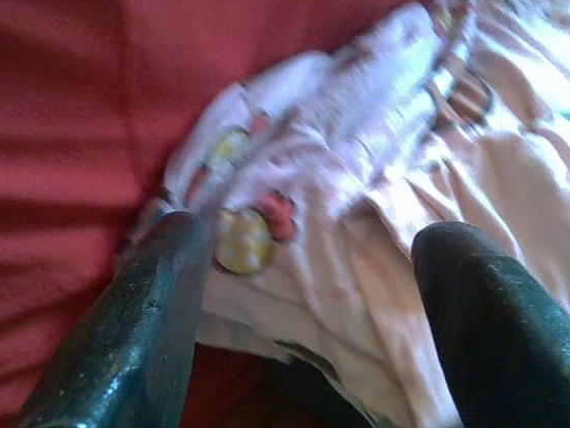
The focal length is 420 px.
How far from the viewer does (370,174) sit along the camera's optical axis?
0.404 m

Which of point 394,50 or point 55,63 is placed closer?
point 55,63

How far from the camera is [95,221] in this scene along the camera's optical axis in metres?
0.362

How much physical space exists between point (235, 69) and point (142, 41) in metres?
0.171

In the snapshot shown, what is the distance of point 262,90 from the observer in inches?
18.08

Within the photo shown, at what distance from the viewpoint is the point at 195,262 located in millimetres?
85

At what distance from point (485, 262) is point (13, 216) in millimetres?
294

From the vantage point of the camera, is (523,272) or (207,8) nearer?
(523,272)

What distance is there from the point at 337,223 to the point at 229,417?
53.3cm

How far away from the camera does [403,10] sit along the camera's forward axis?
0.586m

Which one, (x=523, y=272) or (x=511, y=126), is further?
(x=511, y=126)

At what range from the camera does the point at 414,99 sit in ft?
1.526

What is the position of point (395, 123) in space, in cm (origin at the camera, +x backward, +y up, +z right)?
(-44.1, 9.6, 11.8)

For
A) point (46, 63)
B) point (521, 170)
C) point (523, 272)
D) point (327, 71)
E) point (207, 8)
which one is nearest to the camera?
point (523, 272)

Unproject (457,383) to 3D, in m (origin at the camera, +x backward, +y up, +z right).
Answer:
(-0.080, -0.033, 0.034)

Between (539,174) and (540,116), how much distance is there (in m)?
0.174

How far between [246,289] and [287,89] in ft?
0.758

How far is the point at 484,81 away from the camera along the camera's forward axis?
552 mm

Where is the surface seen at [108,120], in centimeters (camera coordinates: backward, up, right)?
(-30.3, 6.9, -13.0)

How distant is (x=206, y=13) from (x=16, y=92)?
0.502 ft

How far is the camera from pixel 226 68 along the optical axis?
16.21 inches

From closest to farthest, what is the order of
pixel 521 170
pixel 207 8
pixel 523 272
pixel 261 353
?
pixel 523 272
pixel 207 8
pixel 521 170
pixel 261 353

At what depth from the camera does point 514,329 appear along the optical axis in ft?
0.206
